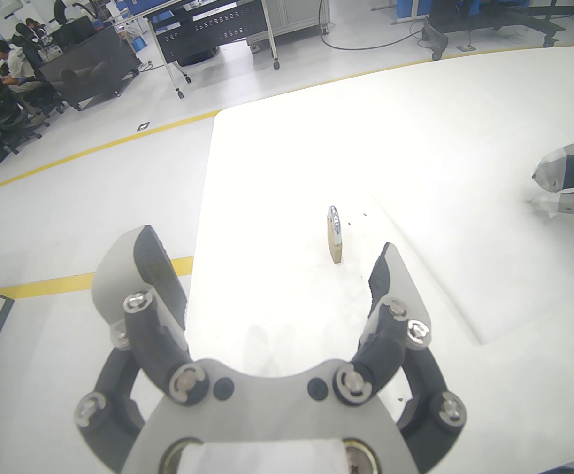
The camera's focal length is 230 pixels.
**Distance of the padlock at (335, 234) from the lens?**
22cm

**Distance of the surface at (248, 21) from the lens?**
181cm

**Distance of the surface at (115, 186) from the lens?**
154cm

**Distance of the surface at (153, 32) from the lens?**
175cm

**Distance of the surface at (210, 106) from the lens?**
189cm

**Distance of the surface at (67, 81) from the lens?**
228cm

